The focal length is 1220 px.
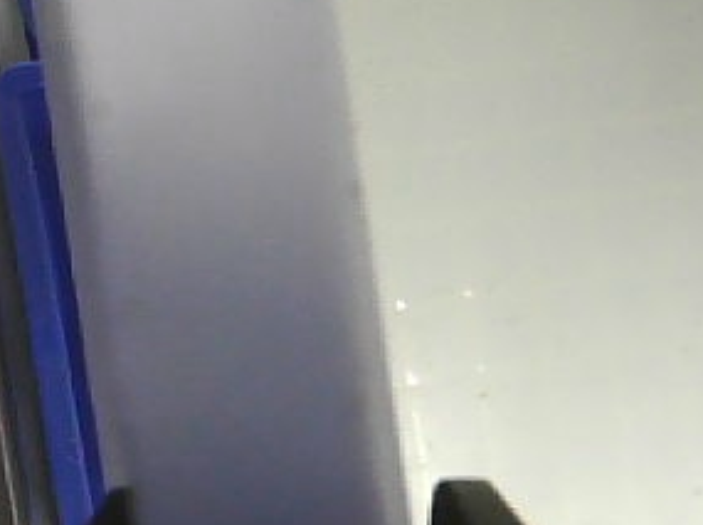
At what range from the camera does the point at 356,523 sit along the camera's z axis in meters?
0.08

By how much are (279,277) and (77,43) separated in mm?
20

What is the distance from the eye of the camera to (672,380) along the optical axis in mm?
298

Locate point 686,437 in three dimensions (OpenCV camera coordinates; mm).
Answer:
(80, 42, 298)

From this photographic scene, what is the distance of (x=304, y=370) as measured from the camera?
0.08 m

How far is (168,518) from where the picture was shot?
82 millimetres

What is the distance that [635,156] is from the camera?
0.30 meters

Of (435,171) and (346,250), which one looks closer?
(346,250)

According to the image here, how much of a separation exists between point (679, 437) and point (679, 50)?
95 mm

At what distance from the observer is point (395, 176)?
28.9cm

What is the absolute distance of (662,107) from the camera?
0.996ft

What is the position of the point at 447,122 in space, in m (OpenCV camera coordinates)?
(0.023, -0.034, 0.292)

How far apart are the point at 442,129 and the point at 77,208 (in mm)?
217

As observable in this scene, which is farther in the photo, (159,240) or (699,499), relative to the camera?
(699,499)

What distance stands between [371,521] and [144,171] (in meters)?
0.03

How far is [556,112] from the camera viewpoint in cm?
29.7

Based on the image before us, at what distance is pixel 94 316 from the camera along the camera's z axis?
0.08 metres

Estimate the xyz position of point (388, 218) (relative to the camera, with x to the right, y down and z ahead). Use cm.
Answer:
(0.9, -1.1, 28.7)

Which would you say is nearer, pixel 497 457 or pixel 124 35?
pixel 124 35
